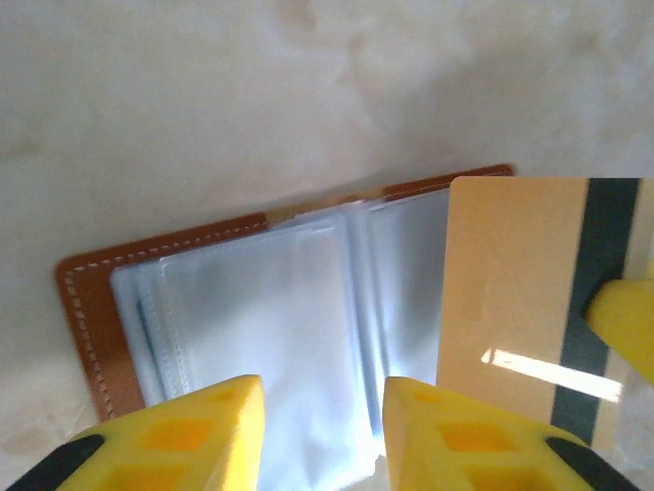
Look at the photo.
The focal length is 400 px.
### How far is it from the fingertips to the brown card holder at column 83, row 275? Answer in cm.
6.9 cm

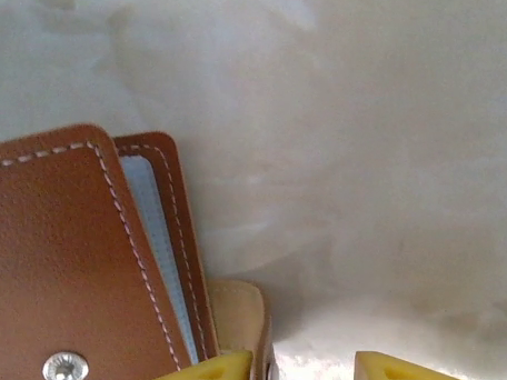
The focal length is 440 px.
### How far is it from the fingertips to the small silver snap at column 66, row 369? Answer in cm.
5.4 cm

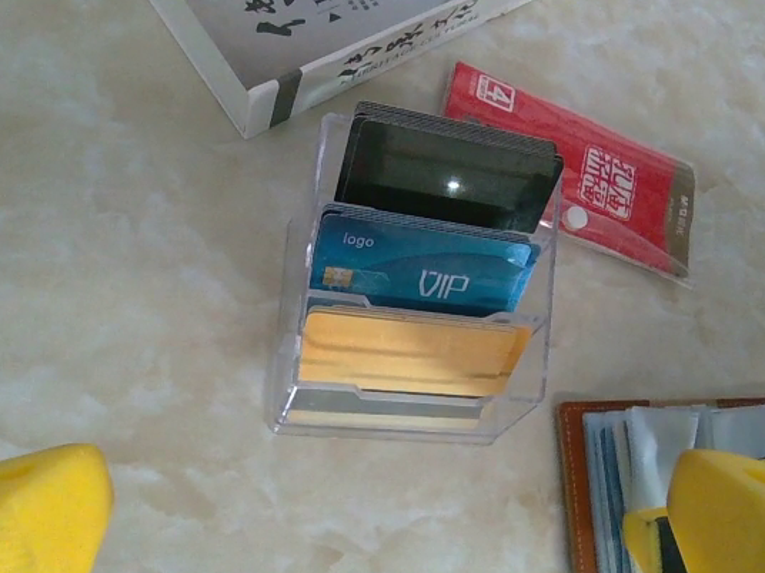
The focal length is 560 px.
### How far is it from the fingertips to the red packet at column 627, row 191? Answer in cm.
27.2 cm

